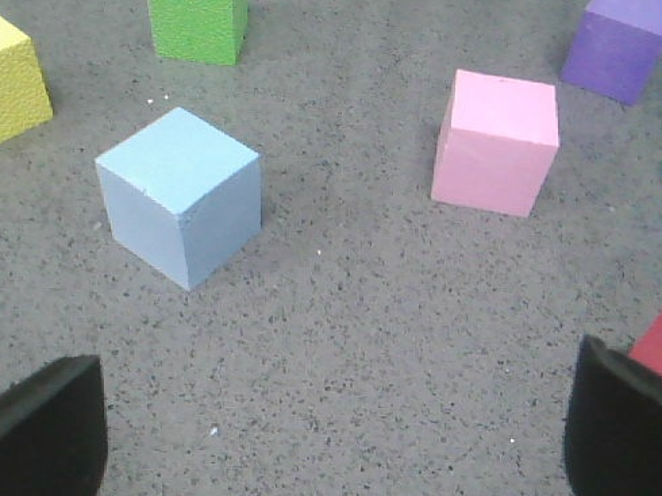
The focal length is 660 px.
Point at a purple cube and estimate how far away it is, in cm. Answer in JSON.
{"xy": [627, 20], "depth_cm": 47.5}
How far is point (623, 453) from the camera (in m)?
0.087
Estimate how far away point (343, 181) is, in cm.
42.9
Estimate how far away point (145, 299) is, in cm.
35.5
